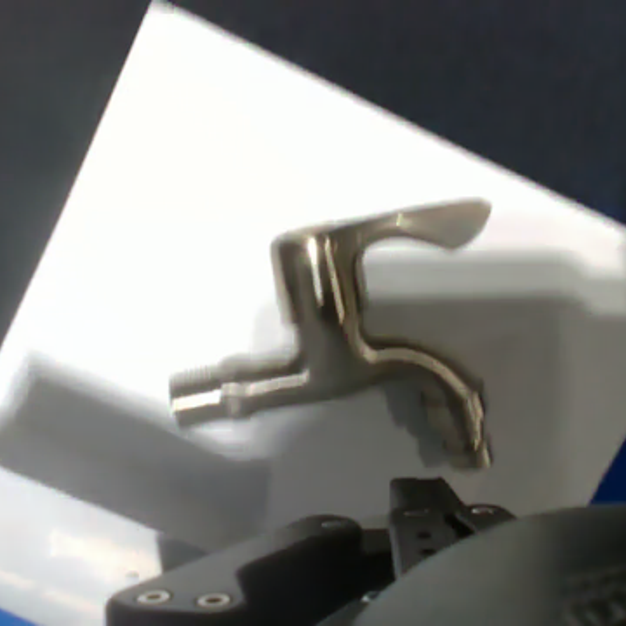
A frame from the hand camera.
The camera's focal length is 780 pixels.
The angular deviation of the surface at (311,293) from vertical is 80°.
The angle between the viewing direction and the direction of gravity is 9°.
